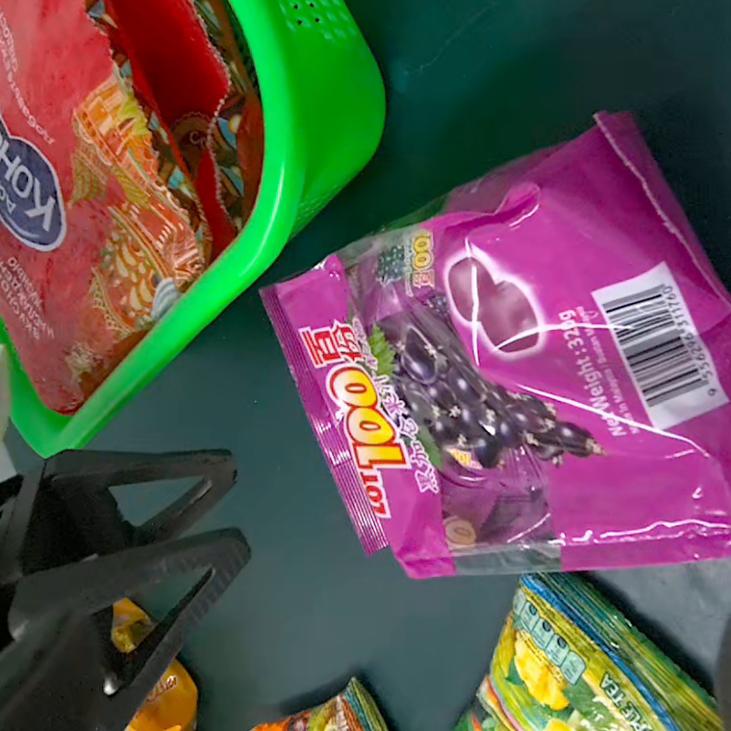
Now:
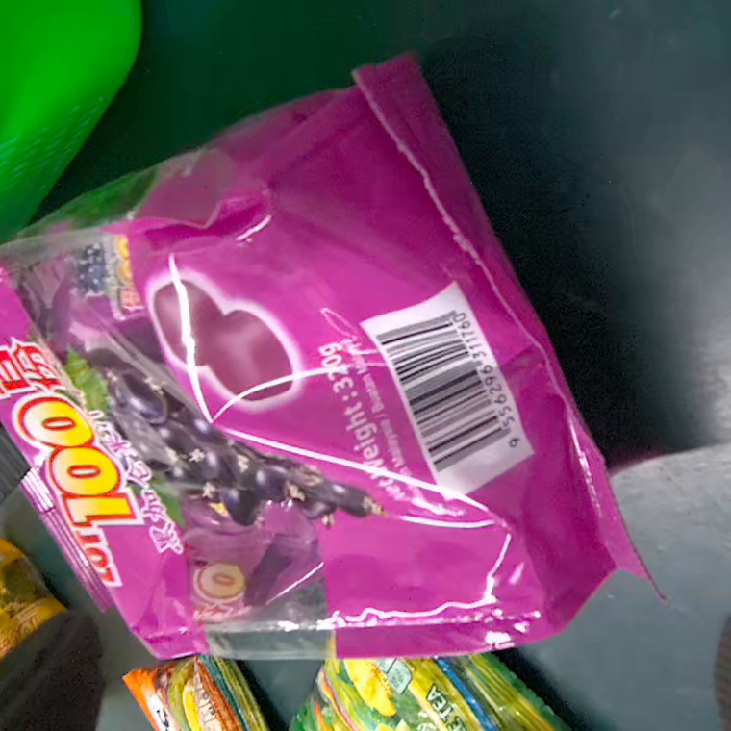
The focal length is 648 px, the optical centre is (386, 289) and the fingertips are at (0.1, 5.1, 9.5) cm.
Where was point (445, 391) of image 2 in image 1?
[656, 351]
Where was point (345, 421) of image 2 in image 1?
[577, 368]
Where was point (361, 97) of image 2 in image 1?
[598, 132]
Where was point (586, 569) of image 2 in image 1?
out of view
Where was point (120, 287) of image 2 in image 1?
[413, 272]
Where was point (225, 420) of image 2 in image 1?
[487, 366]
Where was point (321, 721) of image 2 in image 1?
out of view
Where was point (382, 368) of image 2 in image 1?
[606, 330]
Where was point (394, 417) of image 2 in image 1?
[615, 368]
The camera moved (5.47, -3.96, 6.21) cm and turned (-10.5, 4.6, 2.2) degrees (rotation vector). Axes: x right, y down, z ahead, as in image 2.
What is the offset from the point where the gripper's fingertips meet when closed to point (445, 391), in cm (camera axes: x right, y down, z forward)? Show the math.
Same point in image 1: (656, 351)
Lens distortion: small
With the camera's turn undone = (656, 351) rotated by (10.5, -4.6, -2.2) degrees = (597, 223)
Shift in y = 223 − 391 = -168 px
Pixels from centre = 223 − 289 = -66 px
Depth = (focal length × move down − pixels from centre × move ahead) / shift = (648 × (-3.96) − (-66) × 6.21) / (-168) = (-2566.08 − (-409.86)) / (-168) = -2156.22 / (-168) = 12.8 cm
Right of the camera = (x − centre x) × depth / focal length = (445 − 386) × 12.8 / 648 = 1.2 cm
Down from the camera = (y − centre y) × depth / focal length = (391 − 289) × 12.8 / 648 = 2.0 cm
From the fingertips = (right, down, depth) − fingertips = (1.2, 2.0, 12.8) − (0.1, 5.1, 9.5) = (1.1, -3.1, 3.3) cm
Is that point where the fingertips would close? no
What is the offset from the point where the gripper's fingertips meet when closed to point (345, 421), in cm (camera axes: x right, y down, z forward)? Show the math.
Same point in image 1: (577, 368)
Lens distortion: small
With the camera's turn undone = (577, 368) rotated by (10.5, -4.6, -2.2) degrees = (521, 242)
Shift in y = 242 − 421 = -179 px
Pixels from centre = 242 − 289 = -47 px
Depth = (focal length × move down − pixels from centre × move ahead) / shift = (648 × (-3.96) − (-47) × 6.21) / (-179) = (-2566.08 − (-291.87)) / (-179) = -2274.21 / (-179) = 12.7 cm
Right of the camera ≈ -0.8 cm
Down from the camera ≈ 2.4 cm
From the fingertips = (right, down, depth) − fingertips = (-0.8, 2.4, 12.7) − (0.1, 5.1, 9.5) = (-0.9, -2.7, 3.2) cm
Is that point where the fingertips would close? no
